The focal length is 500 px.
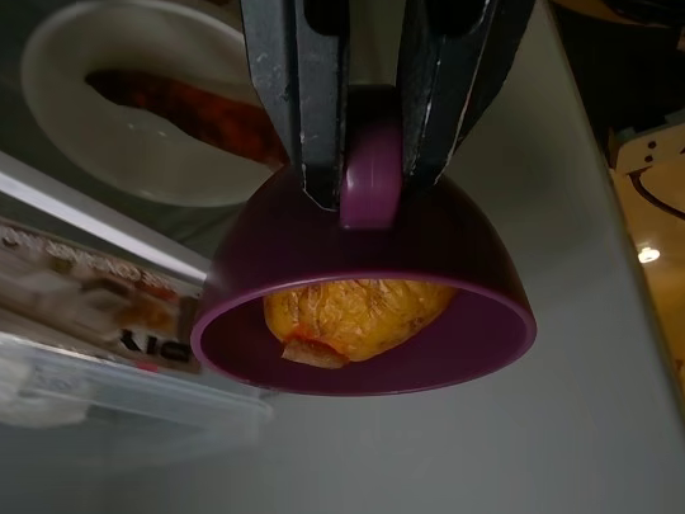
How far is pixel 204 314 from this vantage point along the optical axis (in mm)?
134

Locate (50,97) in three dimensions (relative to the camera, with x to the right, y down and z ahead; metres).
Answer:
(-0.170, -0.093, 0.285)

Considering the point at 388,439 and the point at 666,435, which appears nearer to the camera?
the point at 666,435

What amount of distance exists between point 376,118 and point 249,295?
0.158 ft

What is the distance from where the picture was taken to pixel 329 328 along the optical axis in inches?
6.13

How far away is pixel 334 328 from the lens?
0.510 ft

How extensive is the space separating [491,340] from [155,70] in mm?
250

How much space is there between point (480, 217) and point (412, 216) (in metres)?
0.04

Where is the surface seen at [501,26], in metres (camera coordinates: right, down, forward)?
(0.021, -0.030, 0.067)

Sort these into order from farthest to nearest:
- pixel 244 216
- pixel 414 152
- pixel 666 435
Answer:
pixel 666 435 → pixel 244 216 → pixel 414 152

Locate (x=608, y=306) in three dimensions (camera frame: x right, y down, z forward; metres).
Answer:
(0.127, 0.024, 0.247)

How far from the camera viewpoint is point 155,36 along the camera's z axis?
274 millimetres

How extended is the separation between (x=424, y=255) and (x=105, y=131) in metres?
0.30

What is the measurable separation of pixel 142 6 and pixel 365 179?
224mm

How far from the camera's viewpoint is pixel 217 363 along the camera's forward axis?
0.578 feet

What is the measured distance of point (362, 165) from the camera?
87 millimetres

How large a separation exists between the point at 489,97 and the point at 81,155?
0.32m

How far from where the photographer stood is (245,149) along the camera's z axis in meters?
0.30

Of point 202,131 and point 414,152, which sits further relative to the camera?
point 202,131

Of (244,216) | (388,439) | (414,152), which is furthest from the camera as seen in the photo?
(388,439)

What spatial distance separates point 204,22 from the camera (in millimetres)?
260

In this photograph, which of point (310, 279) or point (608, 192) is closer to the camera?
point (310, 279)

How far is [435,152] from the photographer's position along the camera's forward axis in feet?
0.27
